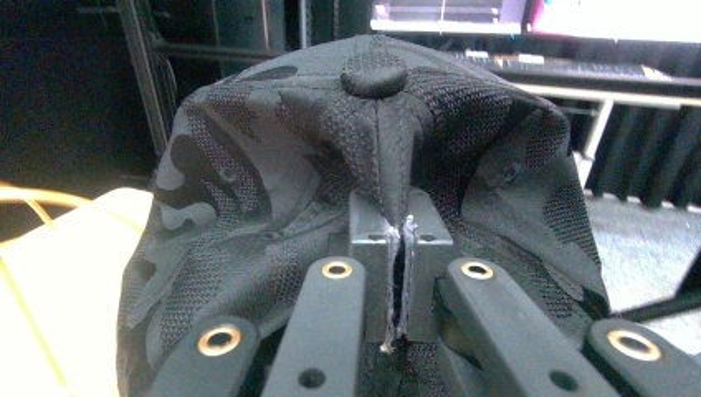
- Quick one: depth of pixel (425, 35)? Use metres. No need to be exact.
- 1.47 metres
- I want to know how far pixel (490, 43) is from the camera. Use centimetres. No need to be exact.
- 143 centimetres
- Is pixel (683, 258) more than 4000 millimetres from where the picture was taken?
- no
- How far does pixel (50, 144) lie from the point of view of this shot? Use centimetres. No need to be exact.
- 128 centimetres
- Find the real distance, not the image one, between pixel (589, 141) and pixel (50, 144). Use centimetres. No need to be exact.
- 208 centimetres
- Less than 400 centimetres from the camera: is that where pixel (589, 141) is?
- yes
